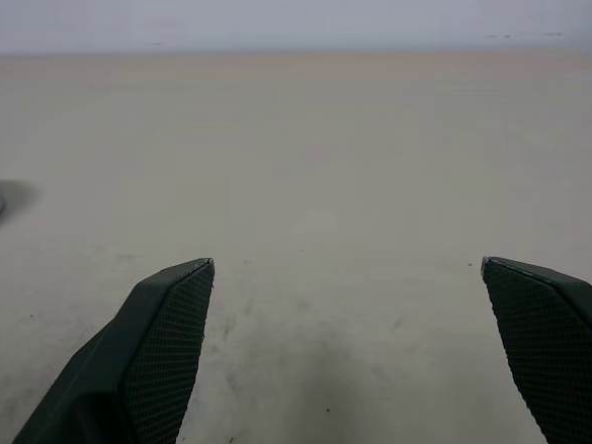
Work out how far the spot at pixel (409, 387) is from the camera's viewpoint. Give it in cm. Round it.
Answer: 13 cm
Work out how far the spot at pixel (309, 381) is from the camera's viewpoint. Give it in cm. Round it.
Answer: 14 cm
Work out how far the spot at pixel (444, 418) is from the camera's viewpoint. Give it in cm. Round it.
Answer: 12 cm
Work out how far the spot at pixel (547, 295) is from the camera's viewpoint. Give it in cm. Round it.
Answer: 8 cm
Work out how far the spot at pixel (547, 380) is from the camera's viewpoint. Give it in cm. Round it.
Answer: 8 cm
